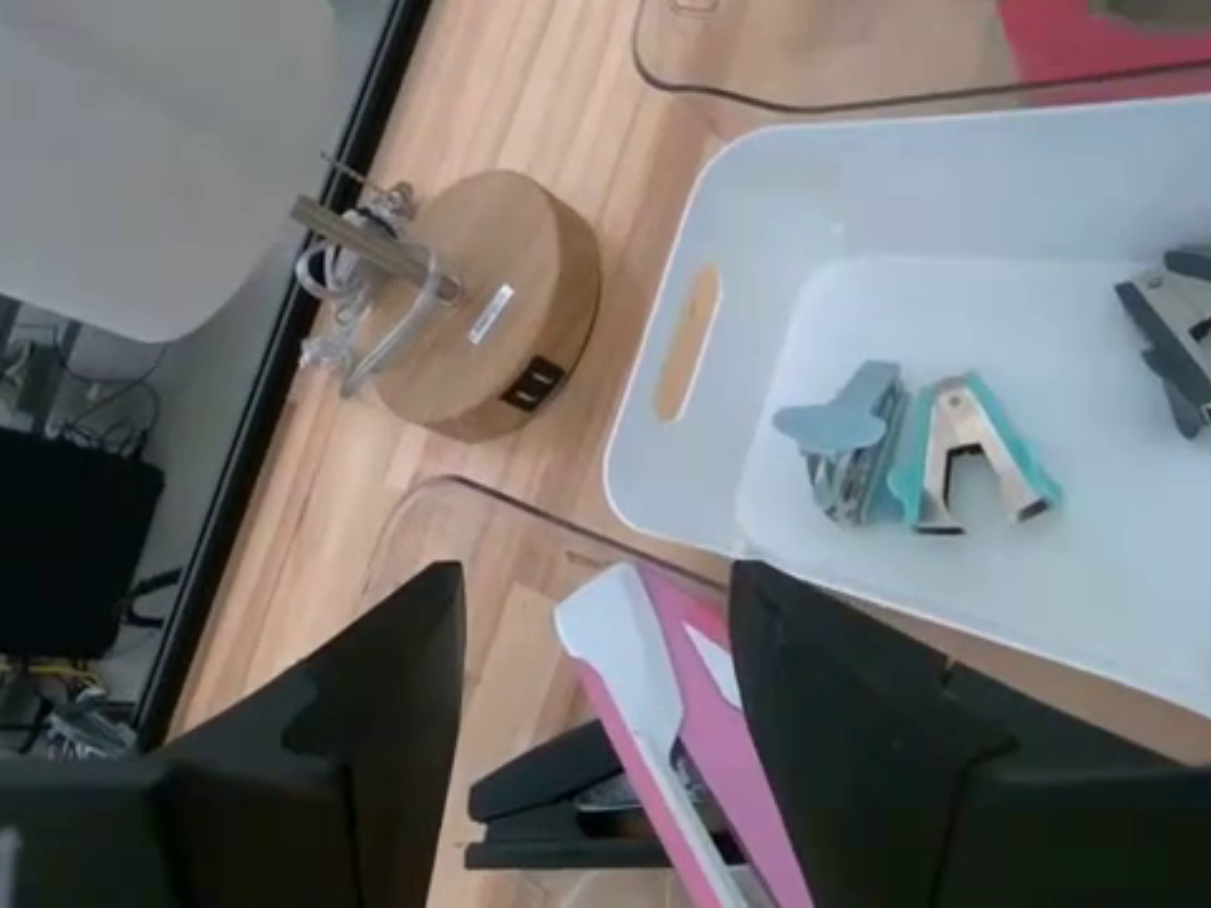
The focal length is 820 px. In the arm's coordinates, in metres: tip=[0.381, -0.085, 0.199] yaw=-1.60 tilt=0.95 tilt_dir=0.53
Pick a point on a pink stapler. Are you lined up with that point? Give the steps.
Pink stapler: at (662, 720)
Where the gripper would land if lowered straight down: (958, 727)
Gap right in the picture: about -0.078 m
Gap up in the picture: about 0.004 m
Picture right, in the arm's axes = (cos(yaw), sin(yaw)) = (cos(-1.60), sin(-1.60)) = (-0.029, -1.000)
Picture up, in the arm's axes = (-sin(yaw), cos(yaw)) = (1.000, -0.029)
Move = gap right * picture right + gap up * picture up = -0.078 * (-0.029, -1.000) + 0.004 * (1.000, -0.029) = (0.006, 0.078) m
New position = tip + move = (0.381, -0.085) + (0.006, 0.078) = (0.387, -0.007) m
Distance to move = sqrt(0.006^2 + 0.078^2) = 0.078 m
Lined up (within 0.02 m)? 0.078 >= 0.02, so no
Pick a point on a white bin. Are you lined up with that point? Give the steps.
White bin: at (702, 331)
Where the gripper would land if lowered straight down: (958, 727)
Gap right in the picture: about -0.054 m
Gap up in the picture: about 0.150 m
Picture right, in the arm's axes = (cos(yaw), sin(yaw)) = (cos(-1.60), sin(-1.60)) = (-0.029, -1.000)
Picture up, in the arm's axes = (-sin(yaw), cos(yaw)) = (1.000, -0.029)
Move = gap right * picture right + gap up * picture up = -0.054 * (-0.029, -1.000) + 0.150 * (1.000, -0.029) = (0.152, 0.050) m
New position = tip + move = (0.381, -0.085) + (0.152, 0.050) = (0.533, -0.035) m
Distance to move = sqrt(0.152^2 + 0.050^2) = 0.160 m
Lined up (within 0.02 m)? 0.160 >= 0.02, so no
